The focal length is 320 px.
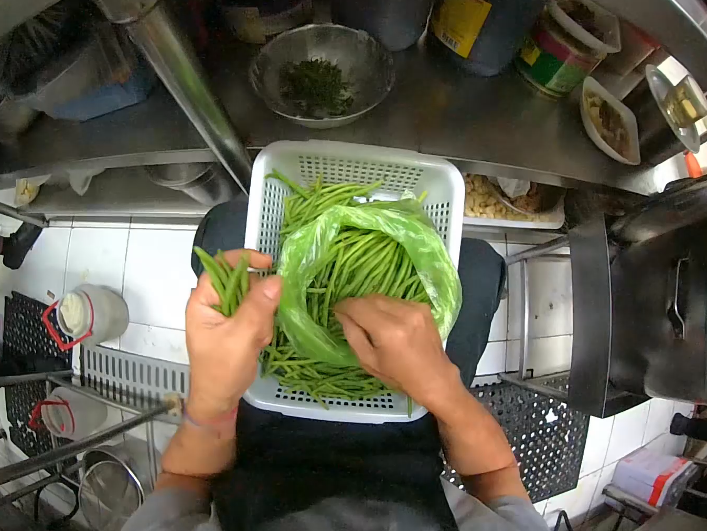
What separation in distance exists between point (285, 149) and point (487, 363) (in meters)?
0.80

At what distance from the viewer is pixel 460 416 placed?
0.32 metres

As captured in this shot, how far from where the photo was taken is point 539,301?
0.88 meters

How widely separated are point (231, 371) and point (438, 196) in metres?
0.34

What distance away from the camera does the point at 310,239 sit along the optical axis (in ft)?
1.09

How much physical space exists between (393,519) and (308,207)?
0.39 m

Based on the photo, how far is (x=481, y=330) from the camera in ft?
1.38

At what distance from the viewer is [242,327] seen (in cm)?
22.5

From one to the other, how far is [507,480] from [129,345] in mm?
994

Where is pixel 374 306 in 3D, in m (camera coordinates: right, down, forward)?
(0.020, 0.039, 0.304)

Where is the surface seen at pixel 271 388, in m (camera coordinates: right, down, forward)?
(-0.111, 0.173, 0.419)

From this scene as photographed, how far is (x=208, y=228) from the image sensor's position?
1.382 feet

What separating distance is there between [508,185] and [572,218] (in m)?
0.24

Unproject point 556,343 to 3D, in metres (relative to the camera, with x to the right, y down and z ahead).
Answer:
(0.641, 0.252, 0.853)

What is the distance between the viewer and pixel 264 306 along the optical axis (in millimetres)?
233

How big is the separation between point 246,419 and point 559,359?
915 mm

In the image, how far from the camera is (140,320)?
81.7 centimetres

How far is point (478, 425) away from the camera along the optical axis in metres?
0.33
